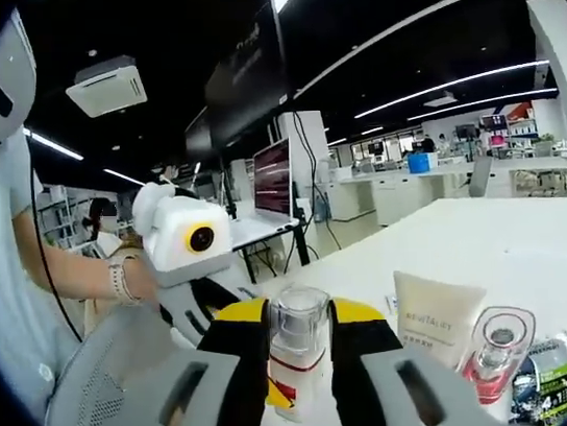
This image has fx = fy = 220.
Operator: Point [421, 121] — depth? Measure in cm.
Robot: Depth: 460.3 centimetres.
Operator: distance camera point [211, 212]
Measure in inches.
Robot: Estimated at 6.5 inches.
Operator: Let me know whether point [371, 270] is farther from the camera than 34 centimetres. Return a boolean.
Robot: True
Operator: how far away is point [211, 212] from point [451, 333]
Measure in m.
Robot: Straight line: 0.181 metres.
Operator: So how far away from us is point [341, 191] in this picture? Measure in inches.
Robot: The camera is 140.8 inches from point [341, 191].
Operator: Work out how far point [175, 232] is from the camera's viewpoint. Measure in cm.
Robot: 14.6 centimetres from the camera.
